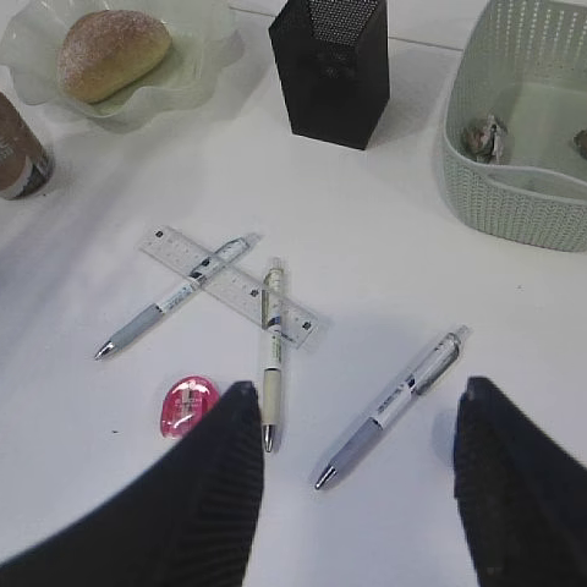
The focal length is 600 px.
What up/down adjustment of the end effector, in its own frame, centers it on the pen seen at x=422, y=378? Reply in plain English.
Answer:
Shift 0.163 m down.
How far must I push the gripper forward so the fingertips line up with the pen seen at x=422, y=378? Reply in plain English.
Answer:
0.240 m from the fingertips.
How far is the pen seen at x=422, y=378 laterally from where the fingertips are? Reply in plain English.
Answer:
Best guess: 0.050 m right.
